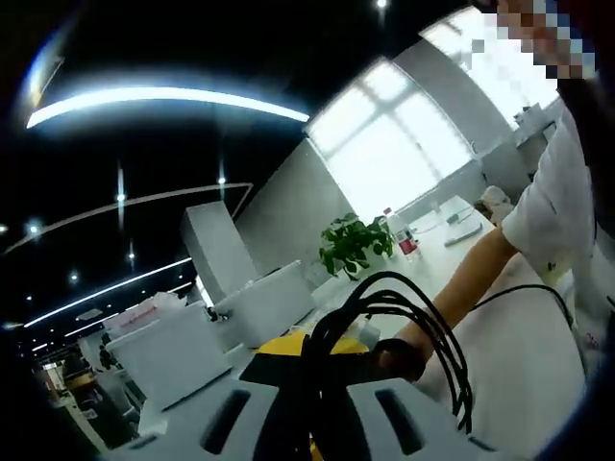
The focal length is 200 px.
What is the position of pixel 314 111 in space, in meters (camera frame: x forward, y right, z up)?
(2.670, 0.009, 1.851)

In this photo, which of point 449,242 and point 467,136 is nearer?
point 449,242

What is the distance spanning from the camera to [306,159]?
300.0cm

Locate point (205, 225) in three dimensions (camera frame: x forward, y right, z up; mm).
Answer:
(2890, -1732, 141)

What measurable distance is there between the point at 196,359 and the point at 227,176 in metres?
3.136

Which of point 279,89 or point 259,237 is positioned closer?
point 279,89

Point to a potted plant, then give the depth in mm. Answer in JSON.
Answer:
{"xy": [354, 245], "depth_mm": 990}

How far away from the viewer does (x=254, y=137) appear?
265.4cm

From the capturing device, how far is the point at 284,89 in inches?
80.63

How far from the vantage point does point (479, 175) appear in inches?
65.56

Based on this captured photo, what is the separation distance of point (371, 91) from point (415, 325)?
9.412 ft

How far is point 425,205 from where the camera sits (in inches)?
85.55

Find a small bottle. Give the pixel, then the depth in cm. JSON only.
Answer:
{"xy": [404, 235], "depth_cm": 70.4}

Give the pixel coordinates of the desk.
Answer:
(524,355)

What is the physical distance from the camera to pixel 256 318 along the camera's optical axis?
69.4 cm

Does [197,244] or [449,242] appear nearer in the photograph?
[449,242]

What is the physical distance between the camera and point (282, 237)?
145.96 inches

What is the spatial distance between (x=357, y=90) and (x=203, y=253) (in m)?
3.223

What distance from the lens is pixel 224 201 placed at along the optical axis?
3.775 m

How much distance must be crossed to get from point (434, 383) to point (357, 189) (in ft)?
8.694
